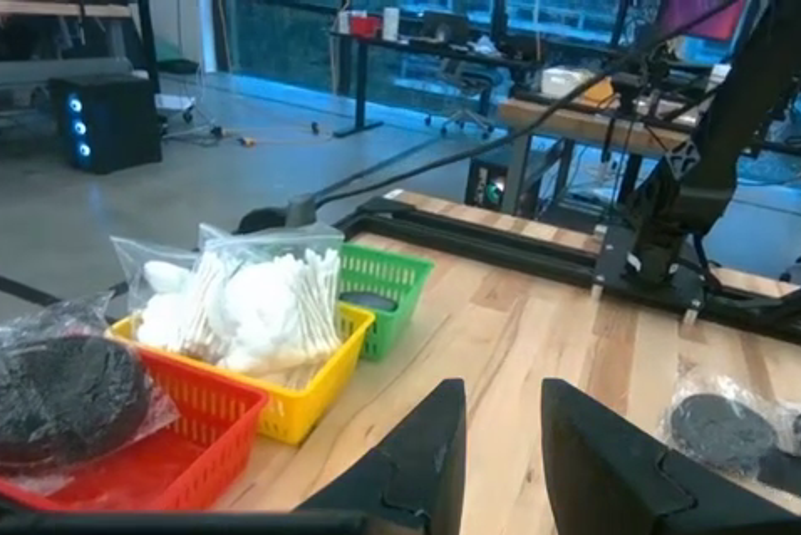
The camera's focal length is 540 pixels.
(1) Guess how far the red tray at (173,453) is from the lens. Answer in a sentence.
Solution: It's 34.5 cm away.
(2) If the hand keeps moving straight where it points, how far until the fingertips are level with the green tray at (387,274)? Tell me briefly.
Solution: 41.2 cm from the fingertips.
(3) I'm aiming for the green tray at (387,274): left or right from here? Answer in a sentence.
Solution: It's left for the green tray at (387,274).
(4) Lateral shift needed to align the end effector with the red tray at (173,453)? Reply in plain English.
Solution: 19.5 cm to the left to line up with the red tray at (173,453).
